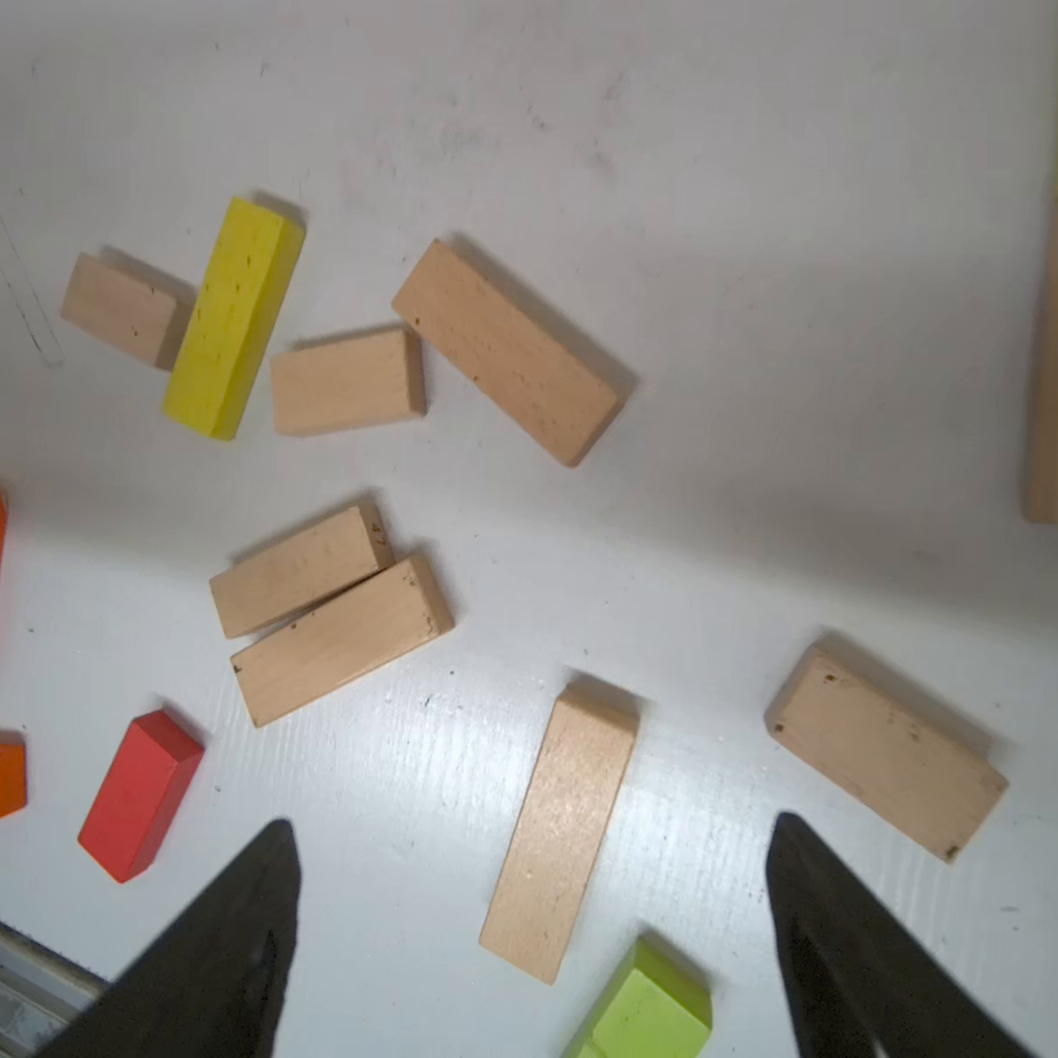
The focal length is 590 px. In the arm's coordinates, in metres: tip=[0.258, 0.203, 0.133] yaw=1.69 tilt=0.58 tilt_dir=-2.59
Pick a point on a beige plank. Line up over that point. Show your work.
Beige plank: pixel (536, 380)
Spot straight below the gripper: (605, 691)
Gap right in the picture ≈ -0.023 m
Gap up in the picture ≈ 0.103 m
Picture right, in the arm's axes = (cos(yaw), sin(yaw)) = (cos(1.69), sin(1.69)) = (-0.119, 0.993)
Picture up, in the arm's axes = (-sin(yaw), cos(yaw)) = (-0.993, -0.119)
Move = gap right × picture right + gap up × picture up = -0.023 × (-0.119, 0.993) + 0.103 × (-0.993, -0.119) = (-0.100, -0.035) m
New position = tip + move = (0.258, 0.203) + (-0.100, -0.035) = (0.158, 0.168) m
Distance to move = √((-0.100)² + (-0.035)²) = 0.106 m
Lined up before the move (within 0.02 m)? 0.106 ≥ 0.02, so no
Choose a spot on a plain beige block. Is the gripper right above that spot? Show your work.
Plain beige block: pixel (584, 751)
Spot straight below the gripper: (605, 691)
Gap right in the picture ≈ -0.007 m
Gap up in the picture ≈ -0.017 m
Picture right, in the arm's axes = (cos(yaw), sin(yaw)) = (cos(1.69), sin(1.69)) = (-0.119, 0.993)
Picture up, in the arm's axes = (-sin(yaw), cos(yaw)) = (-0.993, -0.119)
Move = gap right × picture right + gap up × picture up = -0.007 × (-0.119, 0.993) + (-0.017) × (-0.993, -0.119) = (0.018, -0.005) m
New position = tip + move = (0.258, 0.203) + (0.018, -0.005) = (0.276, 0.198) m
Distance to move = √(0.018² + (-0.005)²) = 0.019 m
Lined up (within 0.02 m)? 0.019 < 0.02, so yes
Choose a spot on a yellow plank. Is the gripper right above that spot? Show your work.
Yellow plank: pixel (260, 240)
Spot straight below the gripper: (605, 691)
Gap right in the picture ≈ -0.138 m
Gap up in the picture ≈ 0.165 m
Picture right, in the arm's axes = (cos(yaw), sin(yaw)) = (cos(1.69), sin(1.69)) = (-0.119, 0.993)
Picture up, in the arm's axes = (-sin(yaw), cos(yaw)) = (-0.993, -0.119)
Move = gap right × picture right + gap up × picture up = -0.138 × (-0.119, 0.993) + 0.165 × (-0.993, -0.119) = (-0.147, -0.157) m
New position = tip + move = (0.258, 0.203) + (-0.147, -0.157) = (0.111, 0.046) m
Distance to move = √((-0.147)² + (-0.157)²) = 0.215 m
Lined up (within 0.02 m)? 0.215 ≥ 0.02, so no
